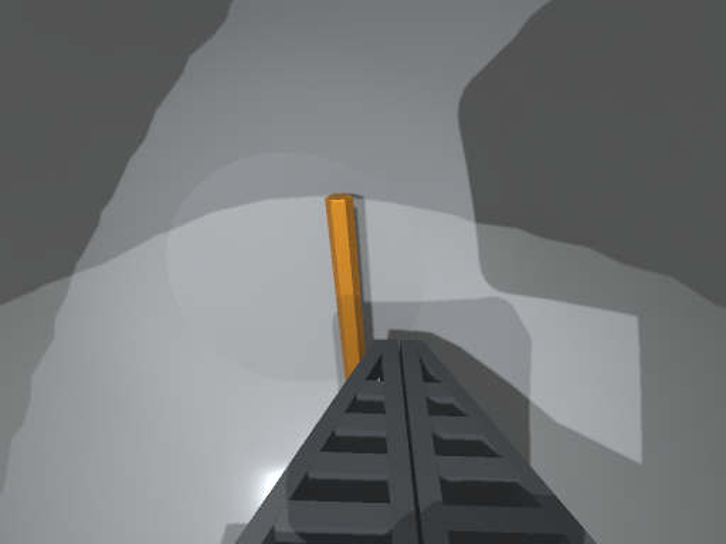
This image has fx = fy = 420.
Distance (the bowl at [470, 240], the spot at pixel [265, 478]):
7.9 centimetres.
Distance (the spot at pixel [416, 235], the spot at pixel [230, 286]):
4.4 centimetres.
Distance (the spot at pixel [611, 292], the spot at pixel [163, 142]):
8.5 centimetres.
